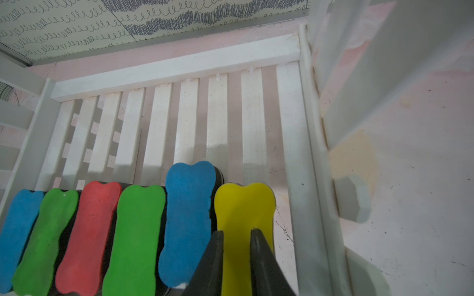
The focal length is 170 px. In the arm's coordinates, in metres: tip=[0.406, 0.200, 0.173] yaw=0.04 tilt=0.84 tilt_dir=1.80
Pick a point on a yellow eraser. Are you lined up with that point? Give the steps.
Yellow eraser: at (244, 205)
Going straight down, the gripper lands at: (236, 239)
Offset right in the picture ~ 0.006 m
Offset up in the picture ~ 0.018 m
Picture right, in the arm's axes = (cos(yaw), sin(yaw)) = (cos(0.04), sin(0.04)) = (0.999, 0.040)
Picture up, in the arm's axes = (-sin(yaw), cos(yaw)) = (-0.040, 0.999)
Move = offset right * picture right + offset up * picture up = 0.006 * (0.999, 0.040) + 0.018 * (-0.040, 0.999) = (0.005, 0.018) m
Target = tip + move = (0.406, 0.200) + (0.005, 0.018) = (0.411, 0.218) m
Distance to move = sqrt(0.005**2 + 0.018**2) = 0.019 m
Lined up (within 0.02 m)? 0.019 < 0.02, so yes
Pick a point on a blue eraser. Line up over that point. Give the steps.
Blue eraser: at (189, 205)
Going straight down, the gripper lands at: (236, 239)
Offset right in the picture ~ -0.031 m
Offset up in the picture ~ 0.017 m
Picture right, in the arm's axes = (cos(yaw), sin(yaw)) = (cos(0.04), sin(0.04)) = (0.999, 0.040)
Picture up, in the arm's axes = (-sin(yaw), cos(yaw)) = (-0.040, 0.999)
Move = offset right * picture right + offset up * picture up = -0.031 * (0.999, 0.040) + 0.017 * (-0.040, 0.999) = (-0.032, 0.016) m
Target = tip + move = (0.406, 0.200) + (-0.032, 0.016) = (0.374, 0.216) m
Distance to move = sqrt((-0.032)**2 + 0.016**2) = 0.036 m
Already lined up (within 0.02 m)? 0.036 >= 0.02, so no
